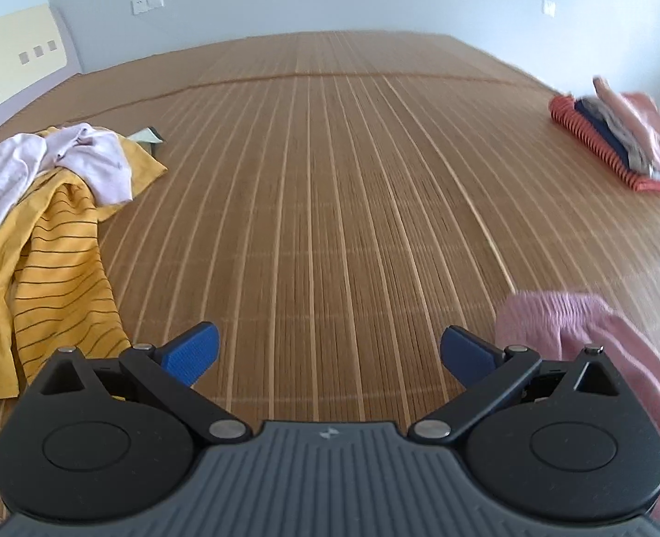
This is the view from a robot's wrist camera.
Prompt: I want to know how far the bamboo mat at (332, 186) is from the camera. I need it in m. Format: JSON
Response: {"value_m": 0.366}

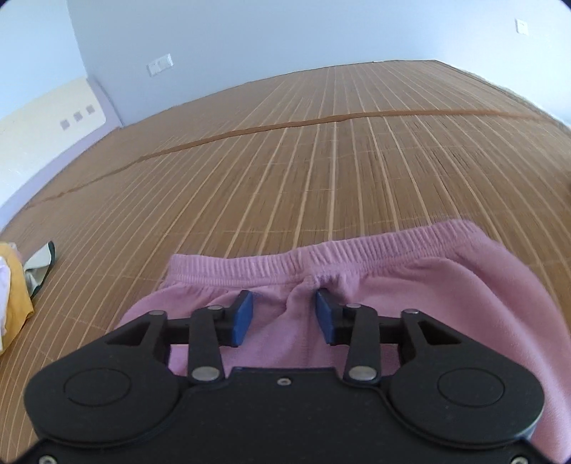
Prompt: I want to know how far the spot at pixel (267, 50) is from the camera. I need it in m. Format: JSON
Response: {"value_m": 1.074}

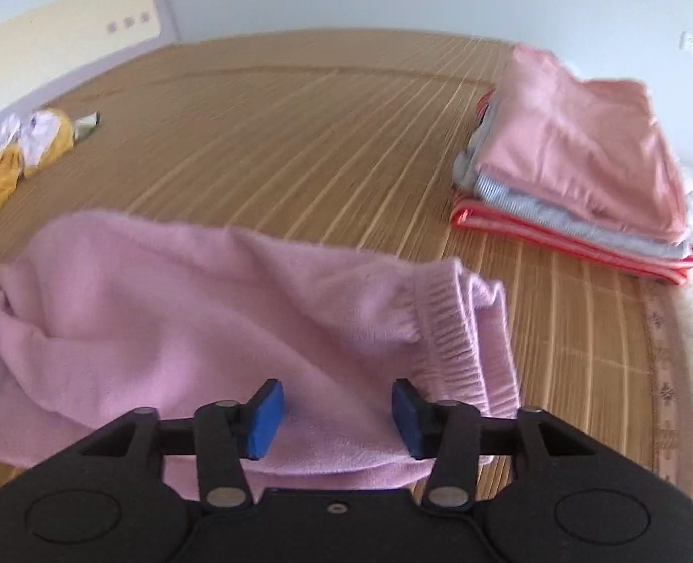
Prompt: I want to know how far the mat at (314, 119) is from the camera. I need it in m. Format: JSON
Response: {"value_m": 0.475}

